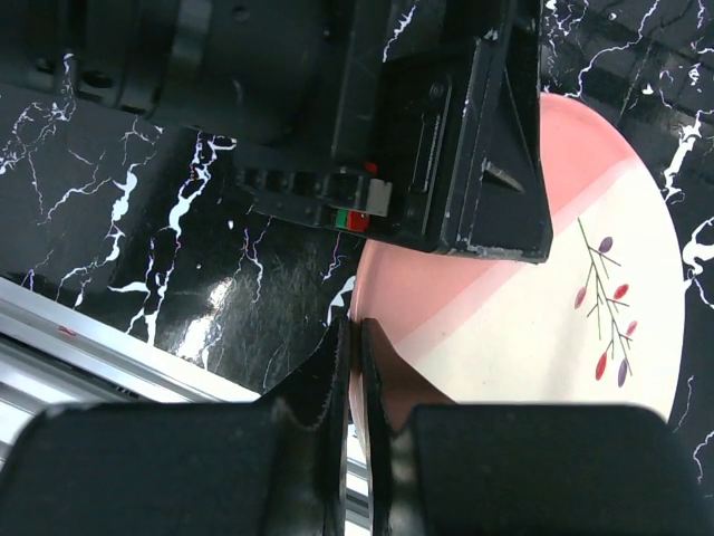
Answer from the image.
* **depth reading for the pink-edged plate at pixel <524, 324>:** 18.9cm
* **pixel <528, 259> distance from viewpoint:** 15.2cm
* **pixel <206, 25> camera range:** 9.6cm
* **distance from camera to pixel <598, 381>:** 21.5cm
